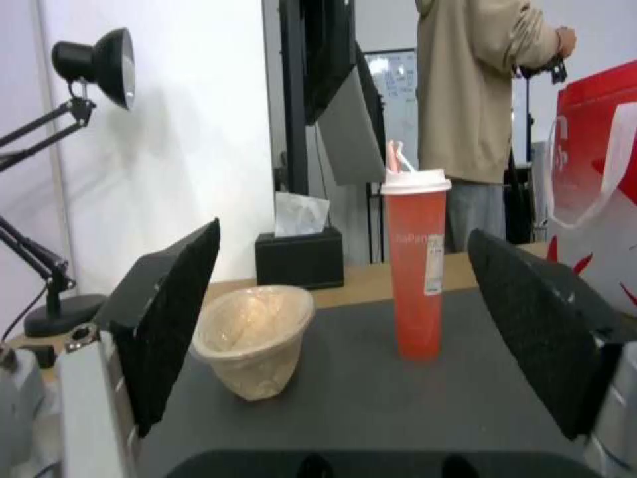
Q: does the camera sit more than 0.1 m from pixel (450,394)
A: yep
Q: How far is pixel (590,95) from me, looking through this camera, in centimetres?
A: 44.3 cm
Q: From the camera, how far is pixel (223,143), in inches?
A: 32.8 in
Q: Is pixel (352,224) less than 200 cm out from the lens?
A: nope
